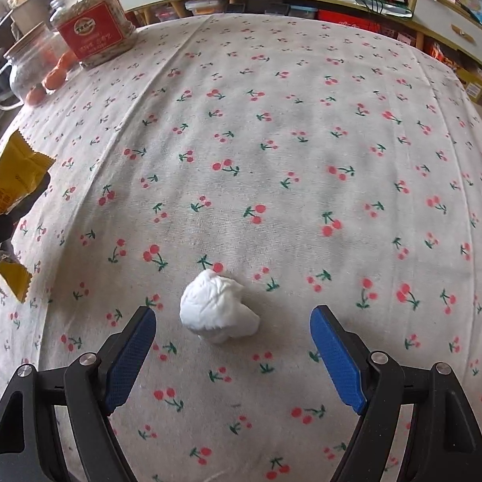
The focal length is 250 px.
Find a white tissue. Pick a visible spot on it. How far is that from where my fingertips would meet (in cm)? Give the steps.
Where the fingertips would meet: at (235, 313), depth ~ 12.9 cm
White tissue: at (213, 312), depth ~ 11.1 cm
Forward = object depth - fingertip depth = 11.1 - 12.9 = -1.8 cm
Right of the fingertips ~ -1.1 cm
Down from the fingertips ~ -0.5 cm
Distance = sqrt(forward**2 + right**2 + down**2) = sqrt((-1.8)**2 + (-1.1)**2 + (-0.5)**2) = 2.2 cm
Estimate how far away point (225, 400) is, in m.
0.116
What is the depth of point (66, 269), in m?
0.149
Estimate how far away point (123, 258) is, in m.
0.149
